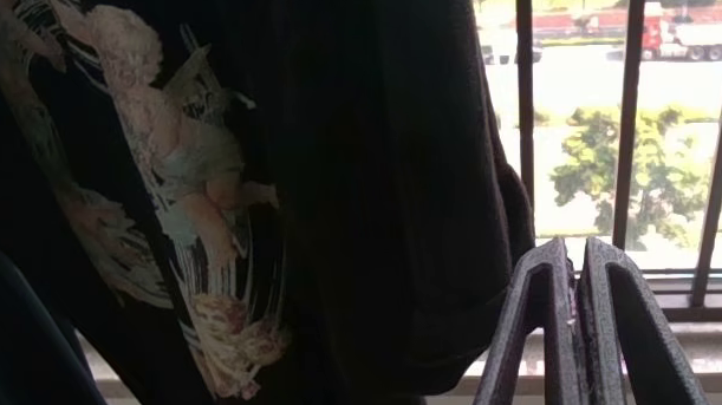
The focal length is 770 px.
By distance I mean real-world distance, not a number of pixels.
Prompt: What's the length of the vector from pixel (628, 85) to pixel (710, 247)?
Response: 28.8 cm

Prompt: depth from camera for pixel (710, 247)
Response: 102.0 cm

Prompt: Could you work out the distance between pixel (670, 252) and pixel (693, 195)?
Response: 10.9 cm

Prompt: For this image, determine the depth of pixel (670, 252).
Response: 108.8 cm

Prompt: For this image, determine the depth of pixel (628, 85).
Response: 90.4 cm

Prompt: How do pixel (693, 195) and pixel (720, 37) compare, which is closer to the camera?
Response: pixel (720, 37)

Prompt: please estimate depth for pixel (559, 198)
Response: 106.1 cm

